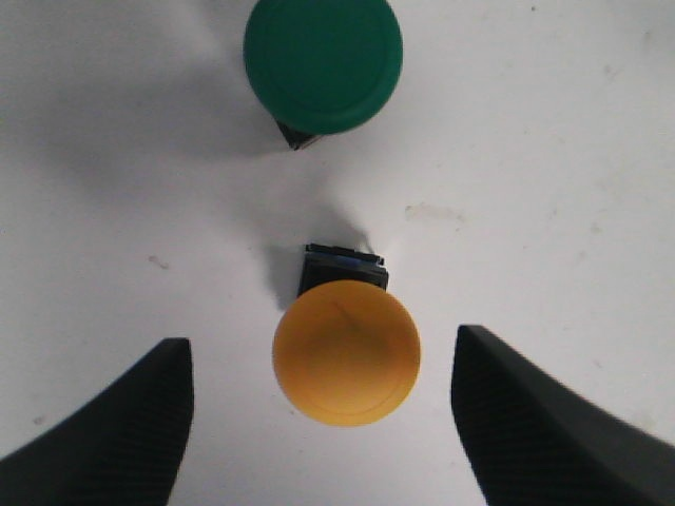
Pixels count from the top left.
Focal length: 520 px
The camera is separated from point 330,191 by 20.1cm.
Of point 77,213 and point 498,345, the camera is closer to point 498,345.
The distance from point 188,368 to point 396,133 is 12.6cm.
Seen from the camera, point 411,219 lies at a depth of 20.4cm.
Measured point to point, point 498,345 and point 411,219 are 10.5cm apart.
